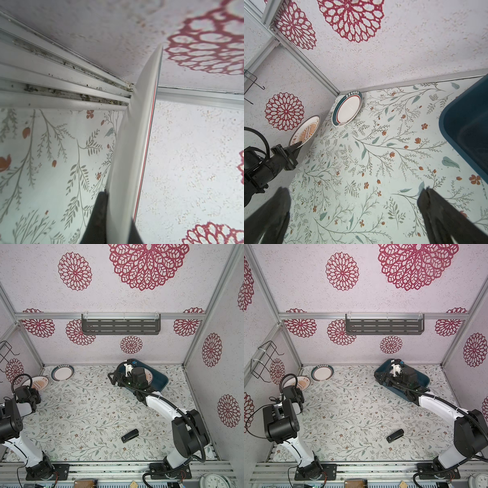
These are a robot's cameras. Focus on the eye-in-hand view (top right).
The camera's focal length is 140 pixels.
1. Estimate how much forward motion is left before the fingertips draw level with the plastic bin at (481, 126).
0.168 m.
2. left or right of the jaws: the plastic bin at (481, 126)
Right.
